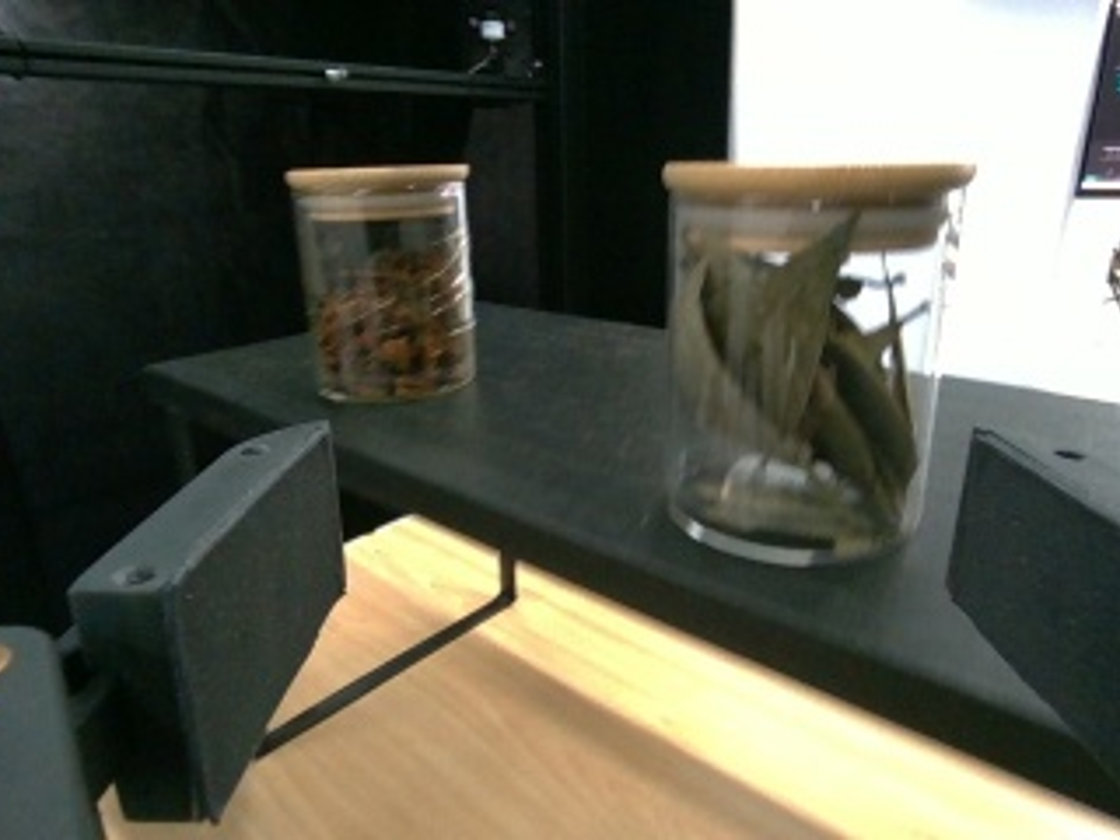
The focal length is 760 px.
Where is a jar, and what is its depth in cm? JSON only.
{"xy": [810, 253], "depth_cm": 14.9}
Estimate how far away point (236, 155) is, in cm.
118.5
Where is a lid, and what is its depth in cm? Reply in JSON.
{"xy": [309, 183], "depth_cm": 27.1}
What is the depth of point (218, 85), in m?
1.05
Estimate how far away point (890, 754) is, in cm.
40.2
